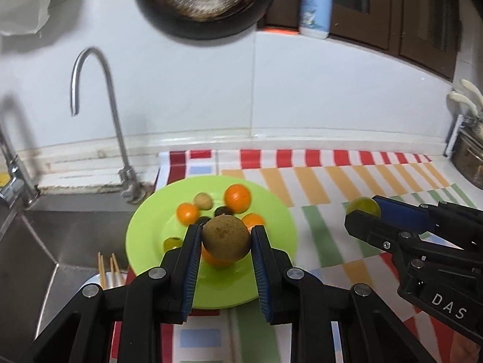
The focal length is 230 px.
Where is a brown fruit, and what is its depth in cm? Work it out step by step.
Pixel: (225, 235)
Opposite edges: (226, 215), (226, 261)
Size in pixels = 261 − 215 = 46 px
Physical size ≈ 2.5 cm
Depth = focal length × physical size / size in pixels = 230 × 2.5 / 46 = 12.5 cm
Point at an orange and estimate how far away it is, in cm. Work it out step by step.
Pixel: (237, 195)
Opposite edges: (227, 189), (249, 206)
Size in pixels = √((249 − 227)² + (206 − 189)²) = 28 px
Physical size ≈ 3.9 cm
Depth = focal length × physical size / size in pixels = 230 × 3.9 / 28 = 32.0 cm
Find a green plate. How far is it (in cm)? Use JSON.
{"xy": [229, 286], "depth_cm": 22.0}
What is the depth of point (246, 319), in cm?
19.8
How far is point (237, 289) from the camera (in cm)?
21.5
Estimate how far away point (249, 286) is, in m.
0.218
